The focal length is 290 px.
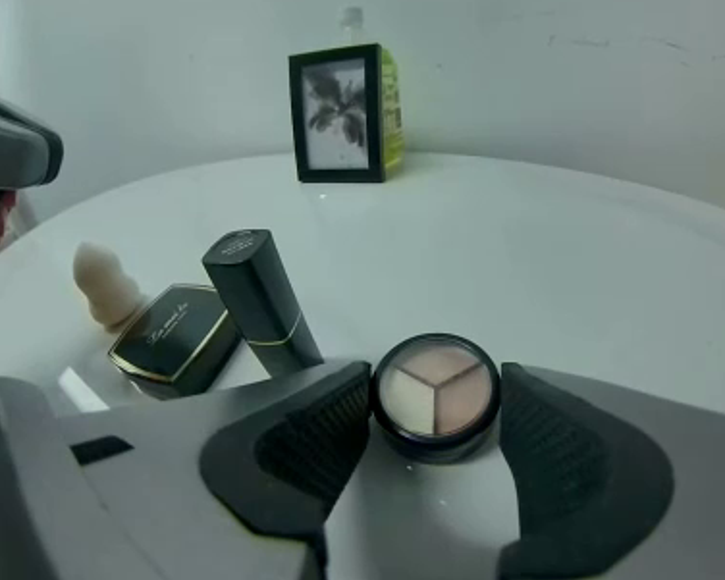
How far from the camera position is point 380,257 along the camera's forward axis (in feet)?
0.71

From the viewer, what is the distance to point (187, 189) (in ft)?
1.42

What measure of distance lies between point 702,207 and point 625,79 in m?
0.21

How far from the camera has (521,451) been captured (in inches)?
3.36

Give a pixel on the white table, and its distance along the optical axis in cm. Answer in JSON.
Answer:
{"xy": [679, 286], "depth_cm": 12.7}

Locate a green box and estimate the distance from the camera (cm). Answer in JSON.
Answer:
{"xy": [386, 112], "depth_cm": 30.0}

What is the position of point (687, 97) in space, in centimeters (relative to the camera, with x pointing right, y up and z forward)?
(45.4, 25.5, 19.1)

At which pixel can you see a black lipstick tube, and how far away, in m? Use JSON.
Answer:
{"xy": [259, 297], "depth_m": 0.102}

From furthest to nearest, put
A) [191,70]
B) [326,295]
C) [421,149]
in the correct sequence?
[191,70] → [421,149] → [326,295]

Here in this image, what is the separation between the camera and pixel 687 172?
0.835 ft

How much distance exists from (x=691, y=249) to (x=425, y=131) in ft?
1.24

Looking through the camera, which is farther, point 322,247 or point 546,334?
point 322,247

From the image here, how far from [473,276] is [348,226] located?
0.13m

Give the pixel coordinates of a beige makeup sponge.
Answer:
[103, 286]

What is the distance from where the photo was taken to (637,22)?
0.17 metres

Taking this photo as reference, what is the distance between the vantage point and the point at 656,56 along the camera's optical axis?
7.19 inches

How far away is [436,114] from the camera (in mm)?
371

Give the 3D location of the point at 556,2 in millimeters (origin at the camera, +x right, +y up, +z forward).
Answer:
(233, 366, 205)

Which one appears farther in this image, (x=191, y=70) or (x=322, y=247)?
(x=191, y=70)

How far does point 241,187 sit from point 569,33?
1.648ft

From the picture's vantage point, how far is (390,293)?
0.19 metres

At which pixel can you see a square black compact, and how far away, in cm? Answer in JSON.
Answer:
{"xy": [172, 340], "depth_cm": 15.3}

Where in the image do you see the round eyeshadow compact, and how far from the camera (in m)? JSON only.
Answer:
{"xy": [432, 397], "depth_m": 0.105}
